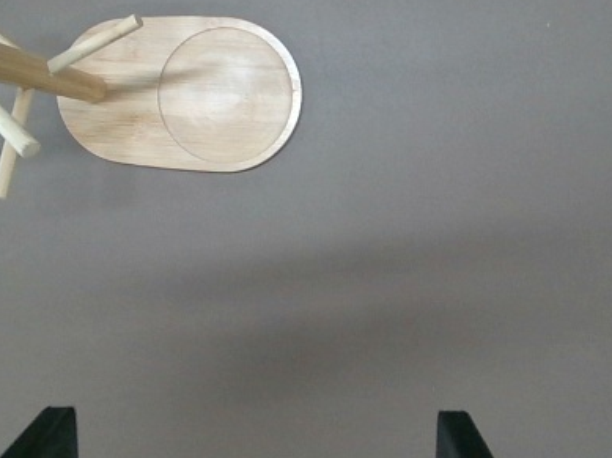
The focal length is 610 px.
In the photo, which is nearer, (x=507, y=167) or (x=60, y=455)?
(x=60, y=455)

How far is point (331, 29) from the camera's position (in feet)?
1.749

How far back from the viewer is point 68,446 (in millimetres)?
149

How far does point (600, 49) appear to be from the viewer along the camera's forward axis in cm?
53.3

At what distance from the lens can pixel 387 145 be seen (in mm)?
546

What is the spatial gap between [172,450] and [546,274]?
0.386 metres

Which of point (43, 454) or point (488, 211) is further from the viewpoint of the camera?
point (488, 211)

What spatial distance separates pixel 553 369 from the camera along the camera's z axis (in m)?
0.573

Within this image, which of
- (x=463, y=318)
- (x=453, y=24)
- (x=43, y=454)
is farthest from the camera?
(x=463, y=318)

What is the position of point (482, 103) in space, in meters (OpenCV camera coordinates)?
(0.157, -0.113, 0.540)

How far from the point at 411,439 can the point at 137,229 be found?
32.2 centimetres

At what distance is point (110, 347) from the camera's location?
0.576 metres

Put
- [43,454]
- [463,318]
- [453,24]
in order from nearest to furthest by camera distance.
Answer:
[43,454], [453,24], [463,318]

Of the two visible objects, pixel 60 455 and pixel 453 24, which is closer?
pixel 60 455

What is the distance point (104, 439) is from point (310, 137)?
346 millimetres

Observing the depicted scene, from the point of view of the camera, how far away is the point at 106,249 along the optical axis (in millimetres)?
563

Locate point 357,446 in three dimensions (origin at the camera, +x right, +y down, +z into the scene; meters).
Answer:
(0.048, 0.203, 0.585)

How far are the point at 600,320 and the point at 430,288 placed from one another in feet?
0.521

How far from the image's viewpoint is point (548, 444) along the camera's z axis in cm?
58.3

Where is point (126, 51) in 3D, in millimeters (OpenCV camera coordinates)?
(-160, -158, 530)

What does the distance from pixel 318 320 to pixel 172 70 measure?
26.2cm

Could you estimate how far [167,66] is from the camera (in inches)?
20.93

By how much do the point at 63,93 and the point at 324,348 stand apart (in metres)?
0.317
